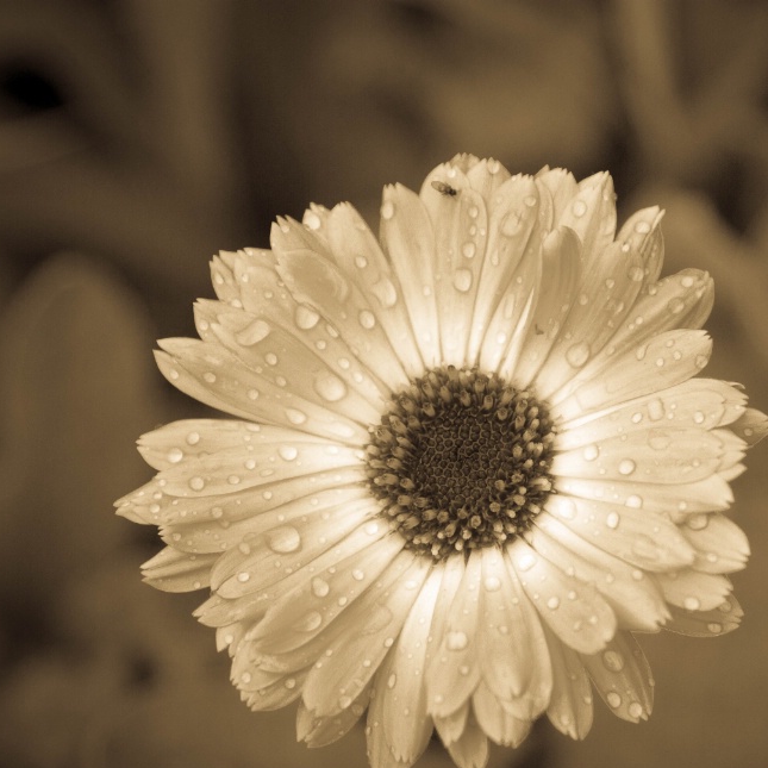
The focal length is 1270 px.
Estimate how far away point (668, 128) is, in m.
0.185
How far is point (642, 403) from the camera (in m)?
0.116
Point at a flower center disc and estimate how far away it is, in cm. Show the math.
Position in the image: (461, 461)
Opposite edges: (403, 535), (516, 391)
Apparent size = √((516 − 403)² + (535 − 391)²) = 183 px
True size ≈ 1.9 cm
Distance from the camera = focal length × true size / apparent size = 1270 × 1.9 / 183 = 13.2 cm
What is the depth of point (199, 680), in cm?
16.0
